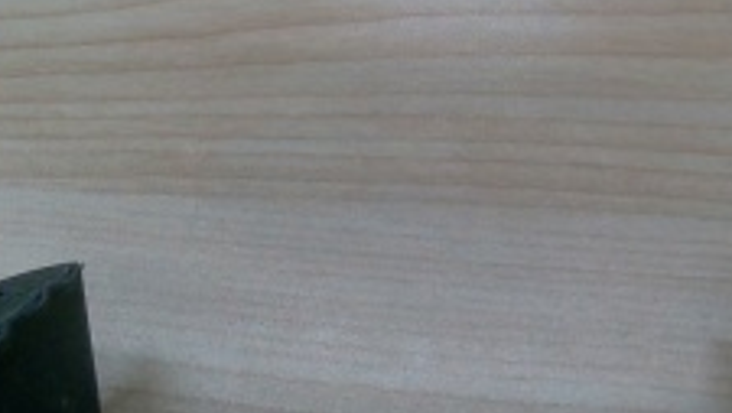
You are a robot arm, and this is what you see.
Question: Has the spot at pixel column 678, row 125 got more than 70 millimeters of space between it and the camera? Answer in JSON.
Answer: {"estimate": true}

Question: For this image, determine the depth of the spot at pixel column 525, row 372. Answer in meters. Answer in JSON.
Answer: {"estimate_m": 0.121}

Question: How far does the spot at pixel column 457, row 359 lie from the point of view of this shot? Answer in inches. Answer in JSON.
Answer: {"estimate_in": 4.8}

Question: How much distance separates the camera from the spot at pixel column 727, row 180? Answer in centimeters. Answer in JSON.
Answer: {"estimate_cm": 13.6}

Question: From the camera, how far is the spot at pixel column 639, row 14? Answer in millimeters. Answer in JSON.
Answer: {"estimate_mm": 156}

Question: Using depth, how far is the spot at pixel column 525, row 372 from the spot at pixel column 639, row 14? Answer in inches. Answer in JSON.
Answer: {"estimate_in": 3.4}

